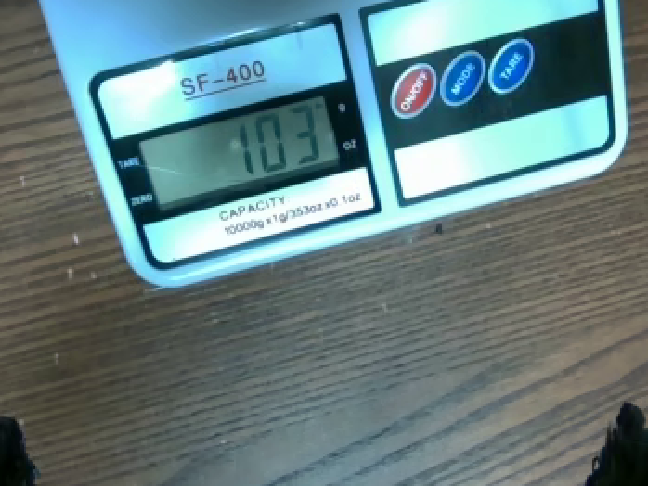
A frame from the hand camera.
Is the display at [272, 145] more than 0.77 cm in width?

yes

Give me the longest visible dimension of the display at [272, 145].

5.1 cm

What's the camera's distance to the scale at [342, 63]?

16.2 cm

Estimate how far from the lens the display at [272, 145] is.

16.6 cm

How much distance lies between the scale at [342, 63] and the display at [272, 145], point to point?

2.9 cm

